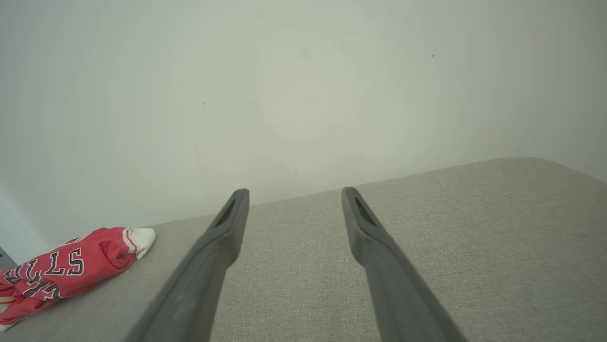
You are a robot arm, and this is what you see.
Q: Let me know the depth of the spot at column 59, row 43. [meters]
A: Roughly 0.618 meters from the viewpoint.
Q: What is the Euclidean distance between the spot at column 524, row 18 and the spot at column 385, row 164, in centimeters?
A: My estimate is 44.1 centimeters.
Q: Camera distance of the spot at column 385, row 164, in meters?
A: Looks like 0.639 meters.
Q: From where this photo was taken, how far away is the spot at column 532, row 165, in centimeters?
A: Roughly 40.0 centimeters.
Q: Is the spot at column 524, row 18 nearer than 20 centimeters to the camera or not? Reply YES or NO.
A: NO
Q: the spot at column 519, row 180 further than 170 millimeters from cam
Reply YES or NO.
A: YES
